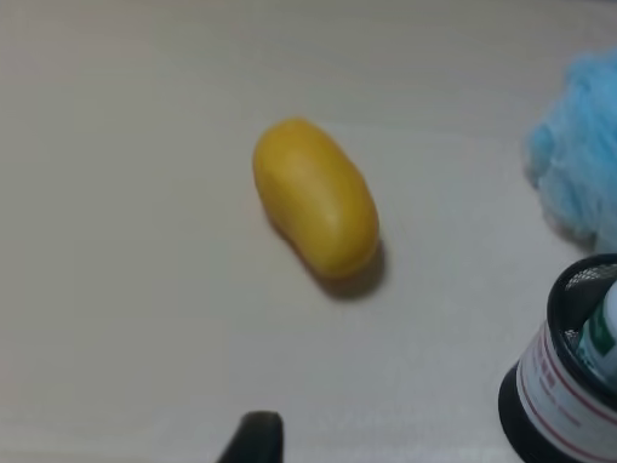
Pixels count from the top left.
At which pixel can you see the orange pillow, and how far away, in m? I don't see an orange pillow.
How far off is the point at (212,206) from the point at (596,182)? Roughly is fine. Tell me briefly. Approximately 0.24 m.
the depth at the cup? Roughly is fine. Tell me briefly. Somewhere near 0.32 m.
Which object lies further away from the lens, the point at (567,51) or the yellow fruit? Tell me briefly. The farther one is the point at (567,51).
